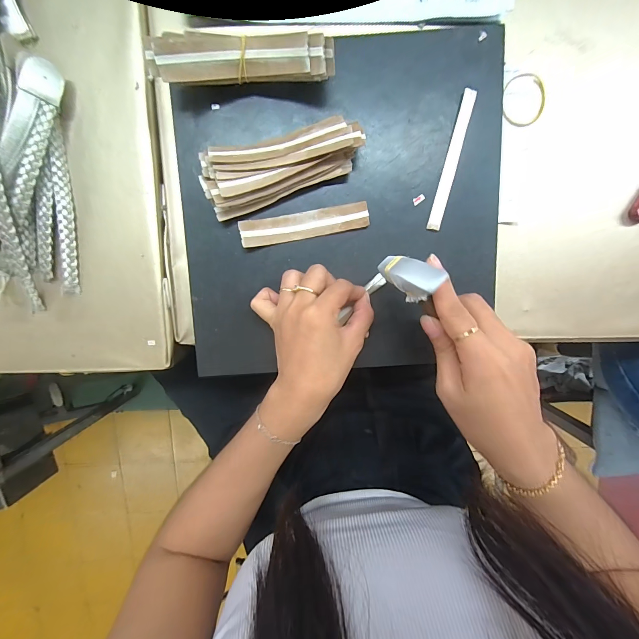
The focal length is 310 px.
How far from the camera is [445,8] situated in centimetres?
28.2

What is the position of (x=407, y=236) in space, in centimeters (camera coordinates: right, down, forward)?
(8.5, -8.1, 29.6)

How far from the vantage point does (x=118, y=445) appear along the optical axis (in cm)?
112.0

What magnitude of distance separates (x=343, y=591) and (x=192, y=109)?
389 mm

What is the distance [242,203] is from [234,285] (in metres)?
0.076

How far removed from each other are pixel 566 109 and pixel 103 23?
448mm

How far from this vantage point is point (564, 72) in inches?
11.45

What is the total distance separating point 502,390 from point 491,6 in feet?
1.130

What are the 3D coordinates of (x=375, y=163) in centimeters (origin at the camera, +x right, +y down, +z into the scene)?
(5.3, -14.6, 28.6)

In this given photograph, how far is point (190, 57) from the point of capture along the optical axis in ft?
0.787

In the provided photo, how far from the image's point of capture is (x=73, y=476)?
1135 mm

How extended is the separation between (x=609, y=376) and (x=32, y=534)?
1.898m

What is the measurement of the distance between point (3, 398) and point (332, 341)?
809 millimetres

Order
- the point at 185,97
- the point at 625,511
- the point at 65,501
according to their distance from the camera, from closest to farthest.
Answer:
the point at 185,97, the point at 65,501, the point at 625,511

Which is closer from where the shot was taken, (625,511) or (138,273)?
(138,273)

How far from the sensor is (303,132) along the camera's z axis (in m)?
0.269

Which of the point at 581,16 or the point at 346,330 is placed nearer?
the point at 346,330

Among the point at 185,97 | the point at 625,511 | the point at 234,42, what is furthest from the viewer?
the point at 625,511

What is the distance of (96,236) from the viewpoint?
310 millimetres

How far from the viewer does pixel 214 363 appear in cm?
31.3

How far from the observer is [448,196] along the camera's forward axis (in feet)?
0.944

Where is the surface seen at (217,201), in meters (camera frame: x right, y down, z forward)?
(-0.088, -0.103, 0.266)

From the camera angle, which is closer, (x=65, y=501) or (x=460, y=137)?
(x=460, y=137)
